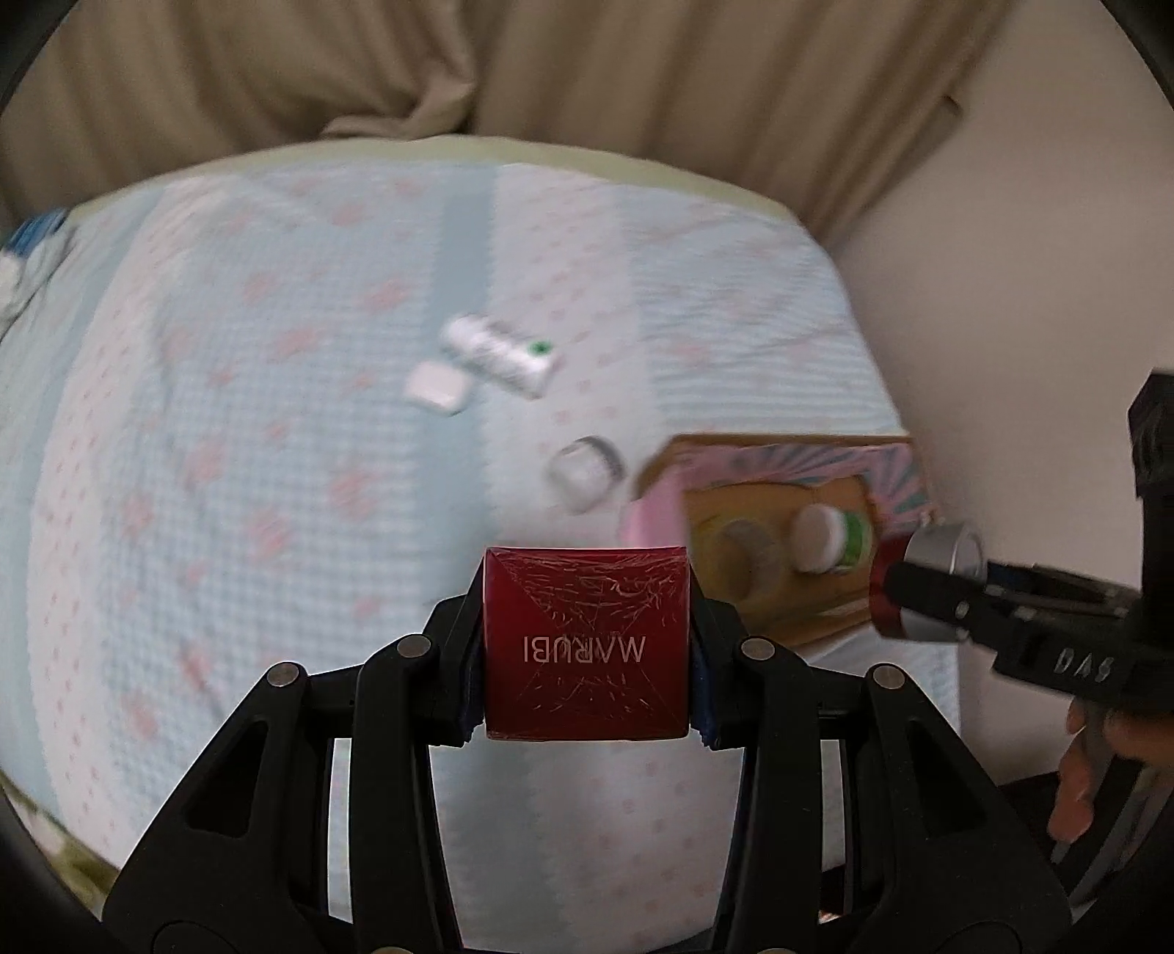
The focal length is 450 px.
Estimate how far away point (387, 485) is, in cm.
35.7
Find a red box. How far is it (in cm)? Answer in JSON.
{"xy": [585, 630], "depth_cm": 8.3}
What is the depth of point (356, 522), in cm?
33.6
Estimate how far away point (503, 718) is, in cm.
7.8
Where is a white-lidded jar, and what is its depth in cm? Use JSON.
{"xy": [829, 538], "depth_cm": 37.0}
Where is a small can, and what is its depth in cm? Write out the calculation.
Location: (523, 362)
Edges: (487, 374), (510, 328)
Span in the image = sqrt((510 - 487)^2 + (374 - 328)^2) = 51 px
Actual span: about 4.8 cm
Distance from the camera = focal length * actual span / span in the image = 450 * 4.8 / 51 = 42.4 cm
